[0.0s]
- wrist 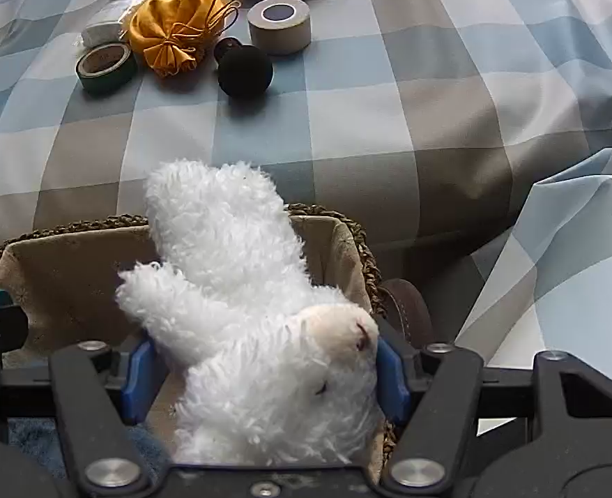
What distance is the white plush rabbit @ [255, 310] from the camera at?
119 millimeters

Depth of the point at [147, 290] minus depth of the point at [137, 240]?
-186 millimeters

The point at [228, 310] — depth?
116 millimeters

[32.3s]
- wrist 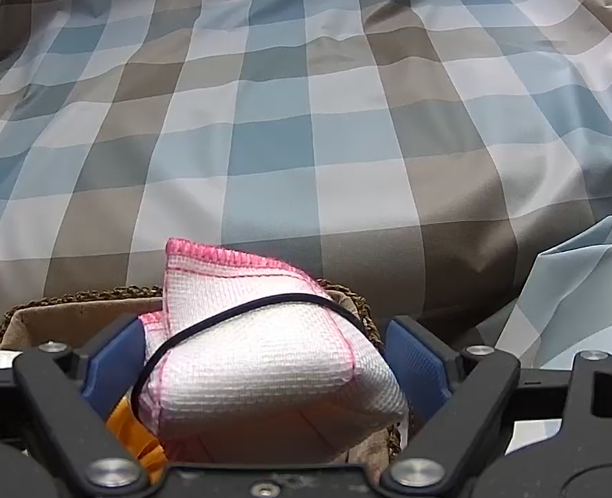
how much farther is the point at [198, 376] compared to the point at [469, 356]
20 millimeters

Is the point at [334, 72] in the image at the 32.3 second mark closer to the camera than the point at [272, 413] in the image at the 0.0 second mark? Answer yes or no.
no

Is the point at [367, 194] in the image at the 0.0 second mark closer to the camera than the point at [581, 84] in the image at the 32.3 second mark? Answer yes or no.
yes

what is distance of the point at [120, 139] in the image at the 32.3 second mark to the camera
418 millimeters

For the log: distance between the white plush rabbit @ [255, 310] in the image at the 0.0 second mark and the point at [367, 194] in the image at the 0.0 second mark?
207 millimeters

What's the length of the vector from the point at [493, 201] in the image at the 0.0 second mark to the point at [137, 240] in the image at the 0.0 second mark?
223 millimeters

